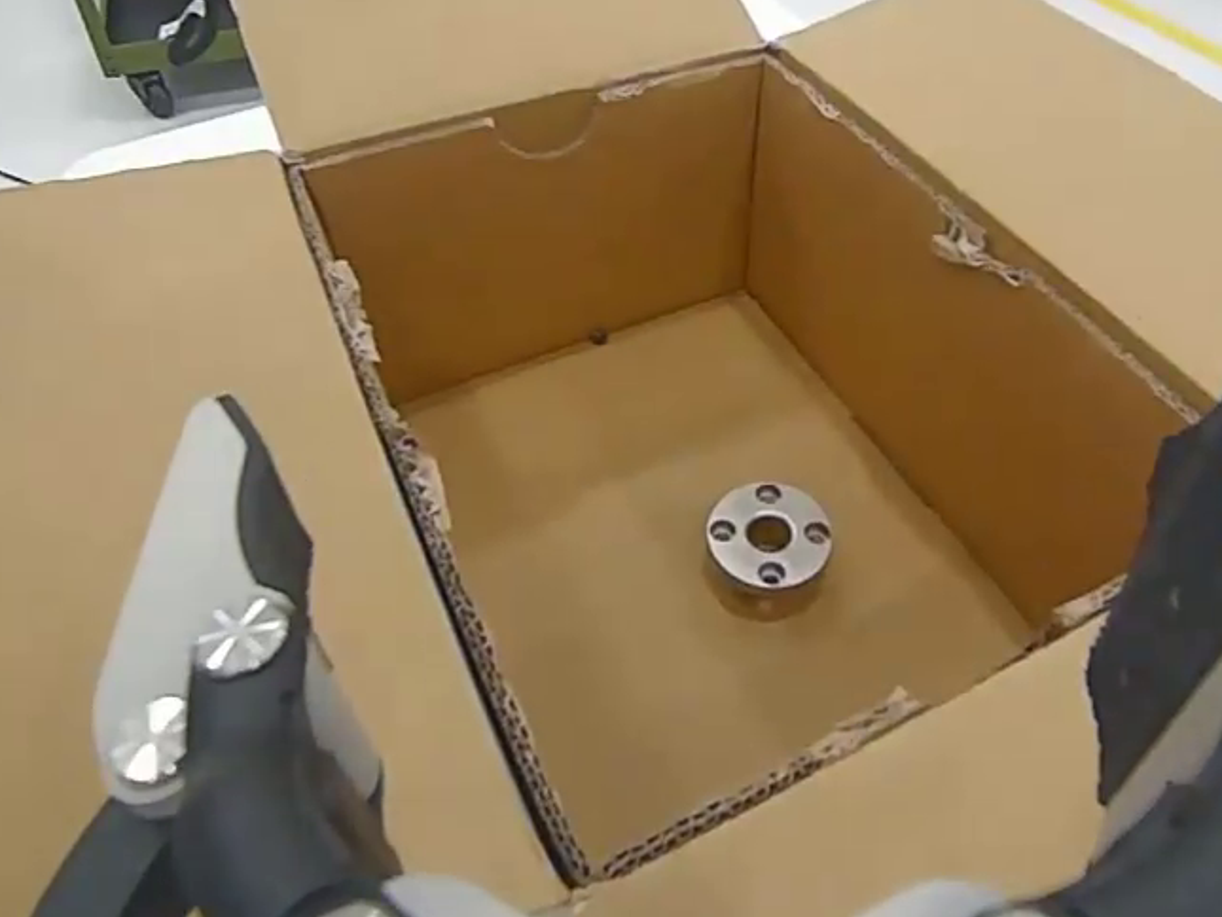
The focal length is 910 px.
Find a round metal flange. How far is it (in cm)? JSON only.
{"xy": [772, 539], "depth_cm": 41.1}
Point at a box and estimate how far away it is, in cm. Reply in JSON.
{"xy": [578, 262], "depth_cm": 46.9}
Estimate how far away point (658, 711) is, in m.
0.37
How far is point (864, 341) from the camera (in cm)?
44.9
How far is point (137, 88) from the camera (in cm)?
157.5
